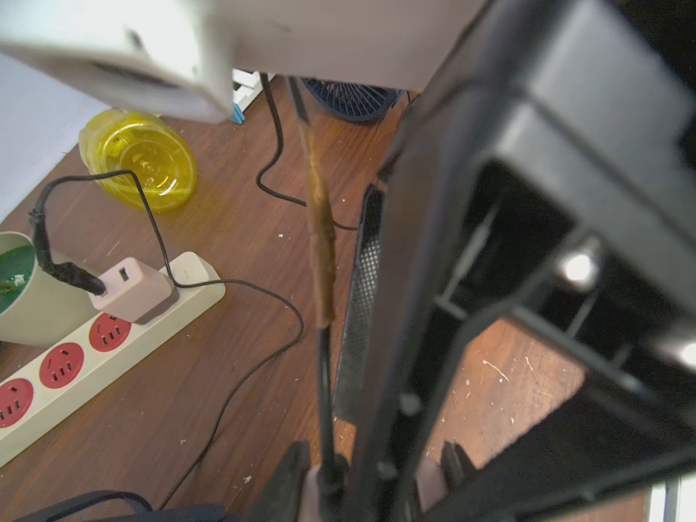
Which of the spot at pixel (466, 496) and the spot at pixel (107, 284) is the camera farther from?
The spot at pixel (107, 284)
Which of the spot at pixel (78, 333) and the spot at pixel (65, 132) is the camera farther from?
The spot at pixel (65, 132)
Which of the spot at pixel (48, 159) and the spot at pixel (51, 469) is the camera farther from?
The spot at pixel (48, 159)
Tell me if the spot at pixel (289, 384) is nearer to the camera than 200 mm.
No
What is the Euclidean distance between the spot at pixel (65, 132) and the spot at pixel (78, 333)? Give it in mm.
315 mm
